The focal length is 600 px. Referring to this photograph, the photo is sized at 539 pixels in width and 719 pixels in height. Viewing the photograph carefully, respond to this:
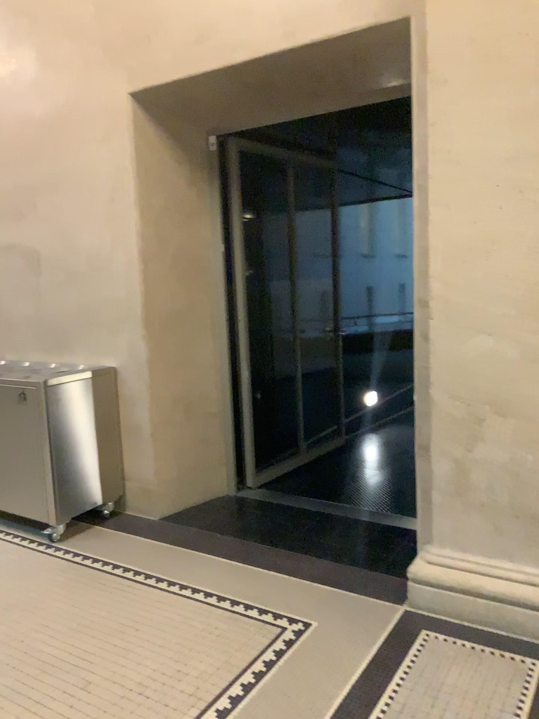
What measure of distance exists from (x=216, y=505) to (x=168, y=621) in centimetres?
142

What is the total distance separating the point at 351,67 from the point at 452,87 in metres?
0.77

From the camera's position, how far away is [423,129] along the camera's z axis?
2.64 metres

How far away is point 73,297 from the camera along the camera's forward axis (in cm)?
417

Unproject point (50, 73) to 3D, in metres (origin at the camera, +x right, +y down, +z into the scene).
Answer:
(-1.47, -1.88, 4.03)

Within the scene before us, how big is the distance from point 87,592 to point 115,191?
93.6 inches

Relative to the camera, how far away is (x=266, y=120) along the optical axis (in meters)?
3.79

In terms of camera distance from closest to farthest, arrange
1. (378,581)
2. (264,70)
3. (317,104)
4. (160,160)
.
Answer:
(378,581)
(264,70)
(317,104)
(160,160)

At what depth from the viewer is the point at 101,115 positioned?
3.82 meters

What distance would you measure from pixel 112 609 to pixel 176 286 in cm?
196

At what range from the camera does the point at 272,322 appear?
4.57 meters

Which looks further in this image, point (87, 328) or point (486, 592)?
point (87, 328)

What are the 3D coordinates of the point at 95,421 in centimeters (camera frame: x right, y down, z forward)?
(-114, 46, 393)

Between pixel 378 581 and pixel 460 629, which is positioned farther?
pixel 378 581

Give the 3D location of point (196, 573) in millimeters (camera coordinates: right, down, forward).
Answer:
(-383, 1179, 3184)

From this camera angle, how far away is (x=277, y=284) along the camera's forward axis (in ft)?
15.2

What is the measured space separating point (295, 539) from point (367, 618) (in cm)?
94

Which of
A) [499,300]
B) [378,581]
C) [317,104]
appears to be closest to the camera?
[499,300]

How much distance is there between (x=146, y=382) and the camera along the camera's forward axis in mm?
3865

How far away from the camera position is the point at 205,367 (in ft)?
13.6

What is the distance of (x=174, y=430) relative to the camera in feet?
13.0

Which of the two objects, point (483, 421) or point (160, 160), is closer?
point (483, 421)

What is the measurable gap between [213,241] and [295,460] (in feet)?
6.23
